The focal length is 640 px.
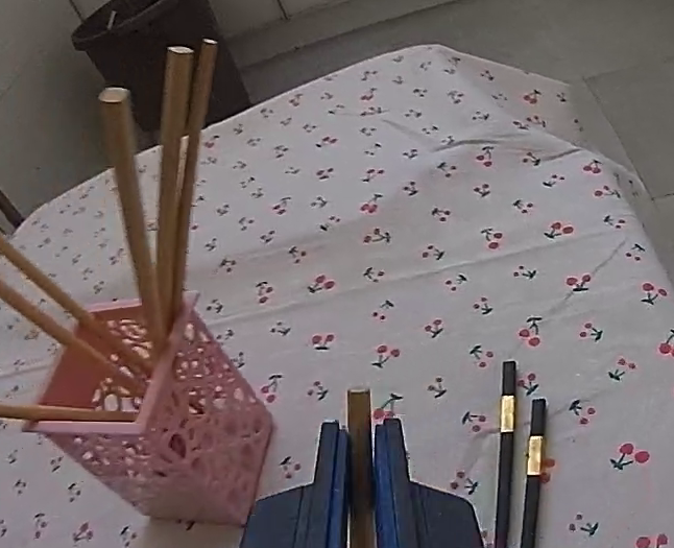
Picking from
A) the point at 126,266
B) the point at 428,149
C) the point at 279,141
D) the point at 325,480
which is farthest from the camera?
the point at 279,141

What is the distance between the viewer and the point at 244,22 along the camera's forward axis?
1.22 meters

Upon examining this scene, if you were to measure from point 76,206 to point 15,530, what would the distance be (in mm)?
345

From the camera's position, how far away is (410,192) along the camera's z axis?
1.386 ft

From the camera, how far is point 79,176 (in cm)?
109.2

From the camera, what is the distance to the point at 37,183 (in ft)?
3.20

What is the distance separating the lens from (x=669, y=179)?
27.66 inches

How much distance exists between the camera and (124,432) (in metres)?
0.24

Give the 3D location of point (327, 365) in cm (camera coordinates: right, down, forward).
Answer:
(-0.6, 5.2, 36.0)

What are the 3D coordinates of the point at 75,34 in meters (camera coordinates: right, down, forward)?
(-0.467, -0.425, 1.023)

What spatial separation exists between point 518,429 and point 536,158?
0.20 metres

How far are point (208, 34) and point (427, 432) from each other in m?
0.91

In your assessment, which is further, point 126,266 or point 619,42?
point 619,42

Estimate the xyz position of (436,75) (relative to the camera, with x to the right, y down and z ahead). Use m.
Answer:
(0.082, -0.166, 0.515)

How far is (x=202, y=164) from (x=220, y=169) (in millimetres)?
26

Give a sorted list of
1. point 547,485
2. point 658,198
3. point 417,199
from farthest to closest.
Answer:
point 658,198 > point 417,199 > point 547,485

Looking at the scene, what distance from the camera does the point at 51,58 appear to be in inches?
42.38

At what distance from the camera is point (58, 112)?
1.07m

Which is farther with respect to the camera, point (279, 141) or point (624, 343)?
point (279, 141)

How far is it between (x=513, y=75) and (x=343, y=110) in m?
0.15

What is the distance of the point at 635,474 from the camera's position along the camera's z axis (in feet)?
0.82

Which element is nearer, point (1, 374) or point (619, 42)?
point (1, 374)

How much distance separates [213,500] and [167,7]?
2.802 ft
